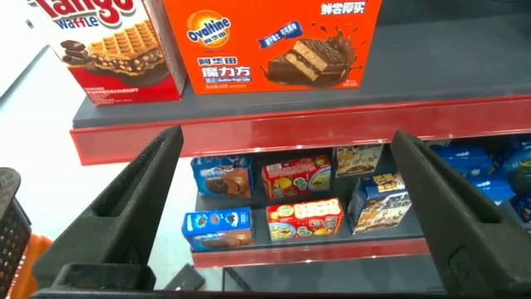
Compared with the orange box at pixel (260, 45), the blue pack is, in distance from the camera, farther.
Along the image's vertical axis, the orange box at pixel (260, 45) is displaced from the blue pack in this direction: up.
